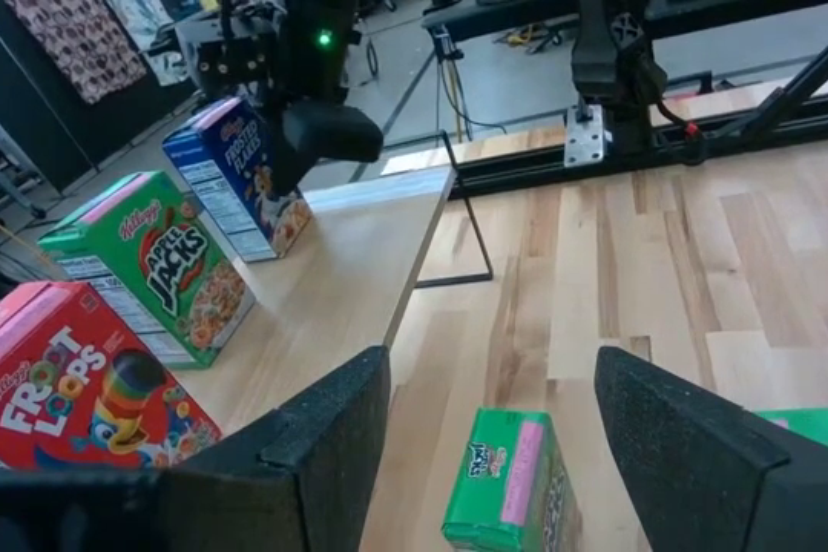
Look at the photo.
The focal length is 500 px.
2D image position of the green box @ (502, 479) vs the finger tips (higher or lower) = lower
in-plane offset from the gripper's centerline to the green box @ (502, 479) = right 1.5 cm, then down 11.8 cm
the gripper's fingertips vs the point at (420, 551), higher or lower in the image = higher
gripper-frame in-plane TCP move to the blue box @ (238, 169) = left 17.9 cm, then up 0.4 cm
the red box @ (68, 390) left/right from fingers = left 17.3 cm
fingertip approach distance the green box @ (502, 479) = 9.7 cm
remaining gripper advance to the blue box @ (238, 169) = 30.3 cm
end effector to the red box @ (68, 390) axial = 8.4 cm
